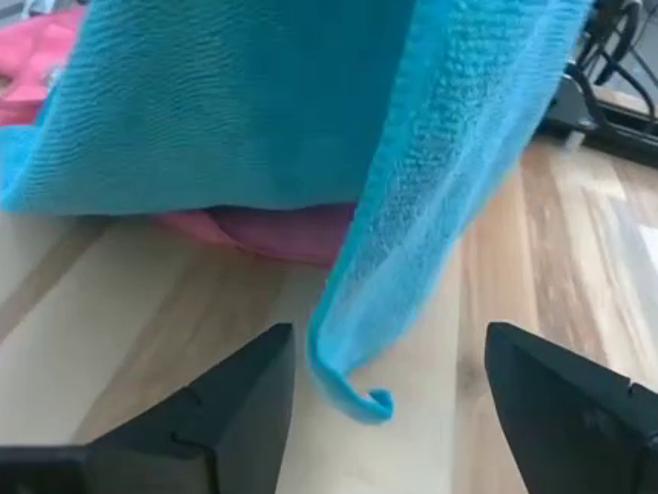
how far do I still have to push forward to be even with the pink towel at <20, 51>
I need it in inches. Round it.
10 inches

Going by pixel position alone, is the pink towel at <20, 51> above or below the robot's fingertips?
above

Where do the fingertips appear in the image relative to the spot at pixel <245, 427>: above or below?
above

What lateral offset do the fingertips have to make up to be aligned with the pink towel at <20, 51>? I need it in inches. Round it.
left 9 inches

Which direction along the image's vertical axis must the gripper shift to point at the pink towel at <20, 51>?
up

